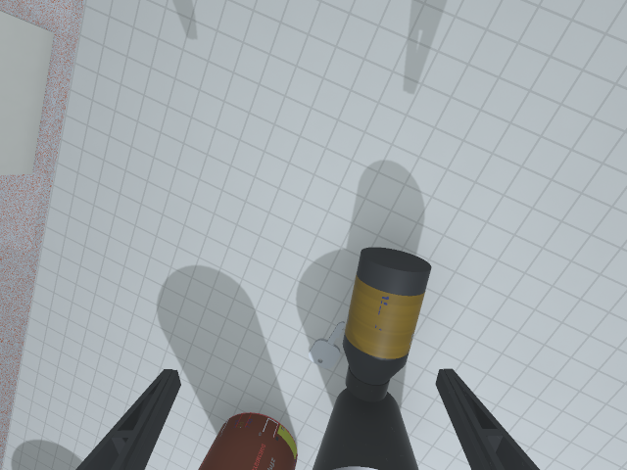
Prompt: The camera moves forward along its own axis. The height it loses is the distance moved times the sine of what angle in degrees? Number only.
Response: 73

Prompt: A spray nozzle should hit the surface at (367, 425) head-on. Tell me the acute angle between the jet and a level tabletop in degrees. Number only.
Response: 8

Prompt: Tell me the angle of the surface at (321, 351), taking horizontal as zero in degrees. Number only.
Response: 0

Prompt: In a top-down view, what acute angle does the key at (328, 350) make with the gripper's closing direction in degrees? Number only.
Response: 63

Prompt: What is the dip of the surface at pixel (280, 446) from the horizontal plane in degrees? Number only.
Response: 90

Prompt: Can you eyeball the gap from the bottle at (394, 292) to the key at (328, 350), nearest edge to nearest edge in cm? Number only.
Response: 0.8

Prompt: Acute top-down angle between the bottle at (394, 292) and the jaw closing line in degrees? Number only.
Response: 82

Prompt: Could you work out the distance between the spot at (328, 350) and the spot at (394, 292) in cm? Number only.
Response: 9.2

